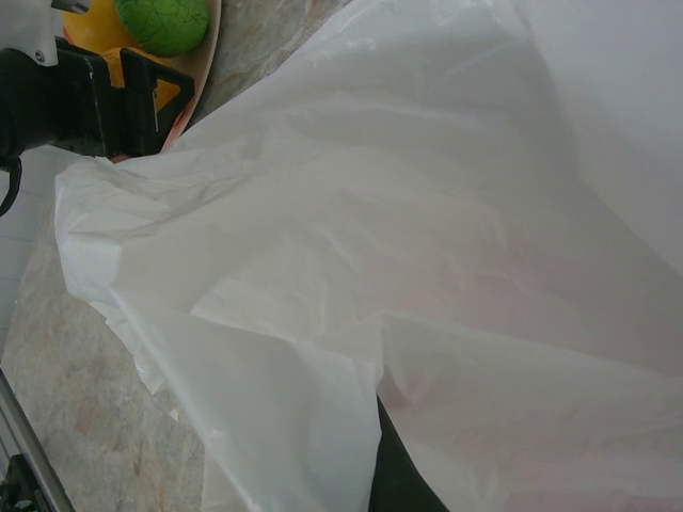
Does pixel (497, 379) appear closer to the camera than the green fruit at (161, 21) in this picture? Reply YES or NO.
YES.
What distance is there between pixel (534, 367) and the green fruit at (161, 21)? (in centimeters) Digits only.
35
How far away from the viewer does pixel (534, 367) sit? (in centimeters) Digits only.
17
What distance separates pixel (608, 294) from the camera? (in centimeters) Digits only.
16
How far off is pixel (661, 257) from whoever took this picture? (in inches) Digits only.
6
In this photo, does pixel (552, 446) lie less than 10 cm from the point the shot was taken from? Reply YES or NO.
NO.
